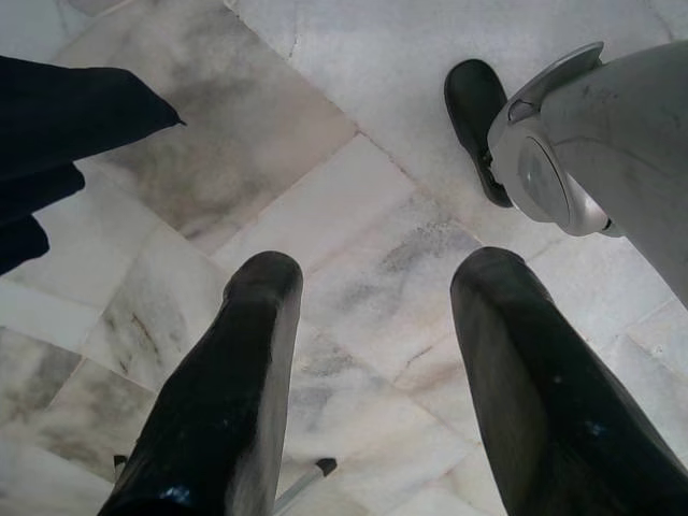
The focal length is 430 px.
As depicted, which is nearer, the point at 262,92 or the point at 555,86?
the point at 555,86

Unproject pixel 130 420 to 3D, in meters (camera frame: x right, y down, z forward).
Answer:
(-0.421, 0.313, 0.834)

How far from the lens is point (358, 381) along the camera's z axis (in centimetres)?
71.8

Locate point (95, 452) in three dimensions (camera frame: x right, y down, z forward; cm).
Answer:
(-52.3, 39.9, 88.9)

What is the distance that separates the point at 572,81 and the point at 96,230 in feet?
2.259

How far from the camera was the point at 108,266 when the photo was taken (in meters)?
0.700

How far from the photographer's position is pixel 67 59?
58.1 centimetres

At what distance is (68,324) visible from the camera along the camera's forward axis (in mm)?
764

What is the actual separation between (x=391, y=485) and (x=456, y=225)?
0.513 m

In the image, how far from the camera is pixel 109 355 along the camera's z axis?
77.6cm

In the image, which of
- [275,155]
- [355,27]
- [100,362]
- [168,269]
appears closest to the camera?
[355,27]

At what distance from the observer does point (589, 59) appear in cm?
22.0

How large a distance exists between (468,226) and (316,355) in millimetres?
319

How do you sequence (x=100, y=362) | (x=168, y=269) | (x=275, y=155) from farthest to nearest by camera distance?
(x=100, y=362) → (x=168, y=269) → (x=275, y=155)

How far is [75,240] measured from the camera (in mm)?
690

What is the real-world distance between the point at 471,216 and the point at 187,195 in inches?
16.27

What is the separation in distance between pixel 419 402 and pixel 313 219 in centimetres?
35.8

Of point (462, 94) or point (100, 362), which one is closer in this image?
point (462, 94)

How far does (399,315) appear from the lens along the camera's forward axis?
2.185ft

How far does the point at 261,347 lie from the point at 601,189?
0.173m

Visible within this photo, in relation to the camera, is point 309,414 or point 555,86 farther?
point 309,414

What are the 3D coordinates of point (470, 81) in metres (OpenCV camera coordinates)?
(0.155, -0.223, 0.527)

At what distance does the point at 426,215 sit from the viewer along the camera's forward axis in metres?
0.606
